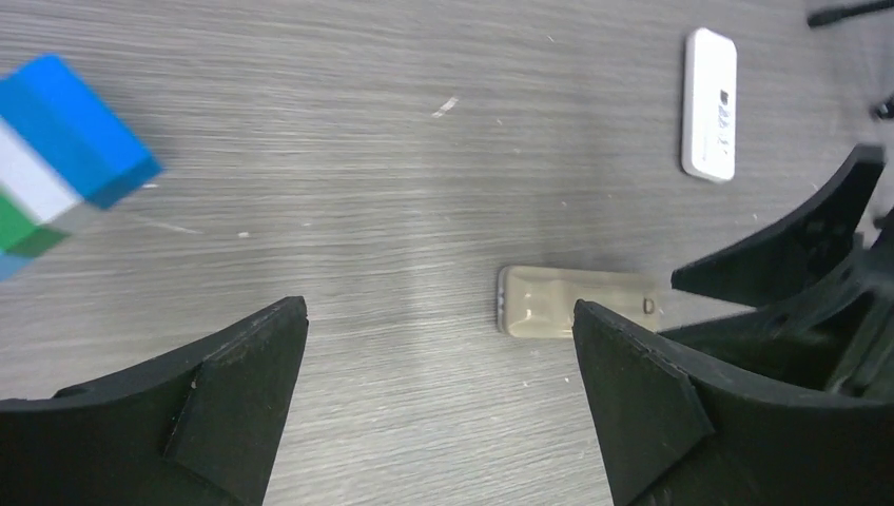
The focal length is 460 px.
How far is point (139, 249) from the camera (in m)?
0.249
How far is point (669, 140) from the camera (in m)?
0.392
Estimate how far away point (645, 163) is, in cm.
37.9
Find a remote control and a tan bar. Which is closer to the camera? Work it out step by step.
Remote control: at (708, 103), depth ~ 38.5 cm
Tan bar: at (548, 302), depth ~ 30.8 cm
Depths: 30.8 < 38.5
Closer: tan bar
